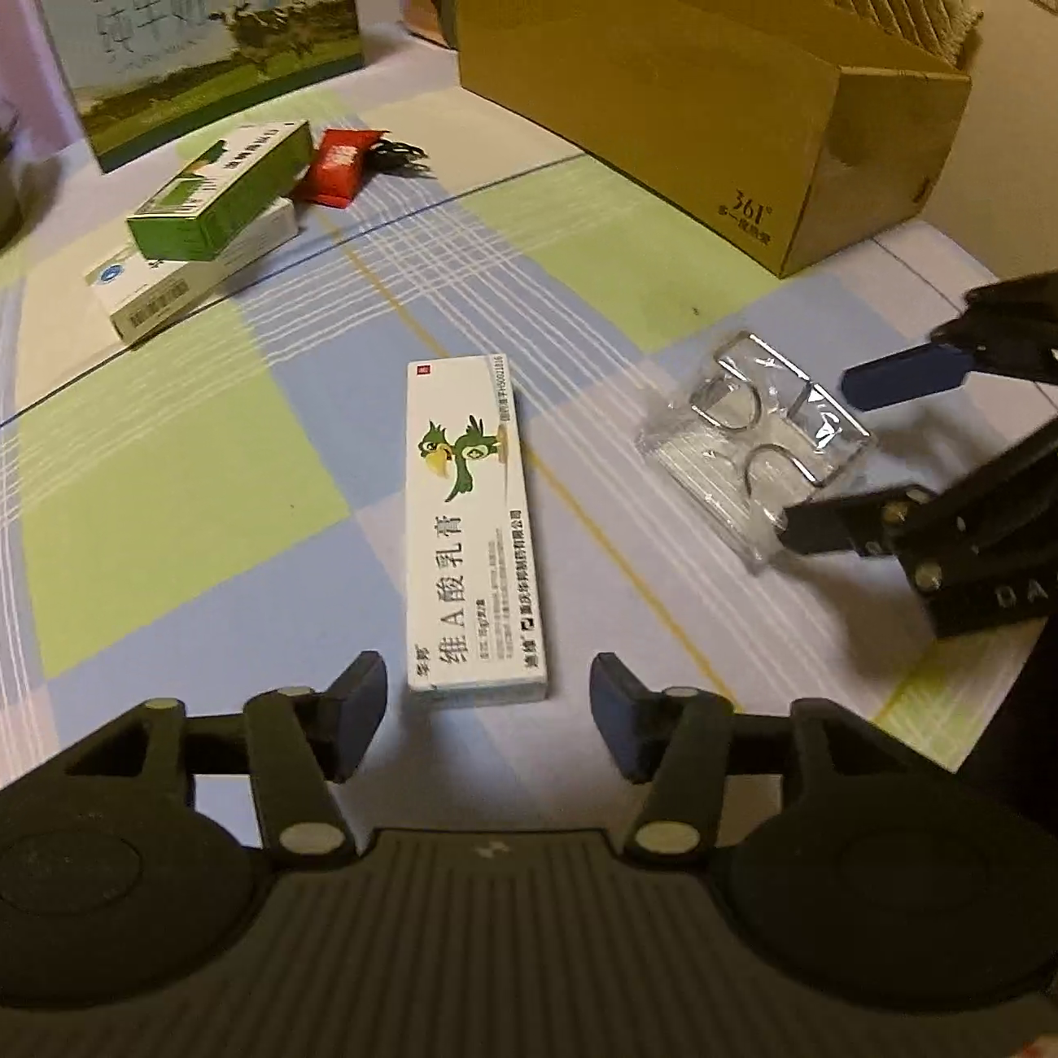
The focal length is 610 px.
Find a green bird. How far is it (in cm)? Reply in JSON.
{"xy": [475, 447], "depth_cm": 20.5}
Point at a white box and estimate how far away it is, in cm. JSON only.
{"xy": [193, 276], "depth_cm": 28.6}
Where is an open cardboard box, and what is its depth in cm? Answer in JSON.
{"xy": [713, 122], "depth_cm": 25.9}
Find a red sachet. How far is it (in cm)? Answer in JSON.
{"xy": [334, 166], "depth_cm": 32.6}
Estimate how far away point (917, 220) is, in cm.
33.5
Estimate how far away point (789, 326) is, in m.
0.273
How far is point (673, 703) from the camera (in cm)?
10.4
